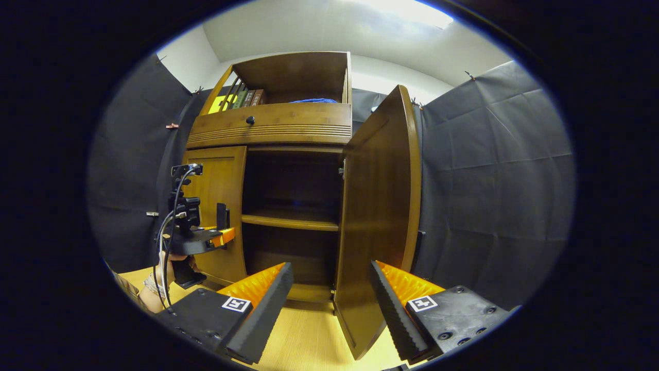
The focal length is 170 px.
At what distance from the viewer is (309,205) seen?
0.792 meters

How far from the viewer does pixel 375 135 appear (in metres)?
0.203

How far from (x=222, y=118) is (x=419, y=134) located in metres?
1.246

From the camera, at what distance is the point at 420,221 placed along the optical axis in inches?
39.93

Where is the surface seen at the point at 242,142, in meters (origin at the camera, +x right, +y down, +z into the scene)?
(-0.250, -0.152, 0.405)

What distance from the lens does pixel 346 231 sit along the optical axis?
1.132 feet

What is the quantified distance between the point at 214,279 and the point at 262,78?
1.089 metres

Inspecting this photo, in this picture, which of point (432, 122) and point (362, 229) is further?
point (432, 122)

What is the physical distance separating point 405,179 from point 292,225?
32.4 centimetres

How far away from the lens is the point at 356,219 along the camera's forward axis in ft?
0.921

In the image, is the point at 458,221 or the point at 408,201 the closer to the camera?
the point at 408,201

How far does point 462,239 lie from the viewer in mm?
636

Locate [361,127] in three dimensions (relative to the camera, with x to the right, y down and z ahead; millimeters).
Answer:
(53, -122, 263)

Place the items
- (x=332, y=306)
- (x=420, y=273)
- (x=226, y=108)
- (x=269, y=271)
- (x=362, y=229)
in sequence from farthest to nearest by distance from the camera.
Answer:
(x=420, y=273) > (x=226, y=108) > (x=332, y=306) > (x=362, y=229) > (x=269, y=271)

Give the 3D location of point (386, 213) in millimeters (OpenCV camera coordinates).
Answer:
(59, 28, 164)

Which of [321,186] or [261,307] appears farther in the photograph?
[321,186]

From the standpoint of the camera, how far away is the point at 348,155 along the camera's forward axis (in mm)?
368

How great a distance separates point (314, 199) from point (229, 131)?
1.716 ft

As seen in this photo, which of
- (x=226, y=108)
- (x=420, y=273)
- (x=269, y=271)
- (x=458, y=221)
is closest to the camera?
(x=269, y=271)

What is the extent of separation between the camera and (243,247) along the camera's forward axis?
40.8 centimetres

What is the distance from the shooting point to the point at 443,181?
84.9 cm

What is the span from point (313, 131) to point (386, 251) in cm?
37.1

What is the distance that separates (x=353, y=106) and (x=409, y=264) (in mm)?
1224
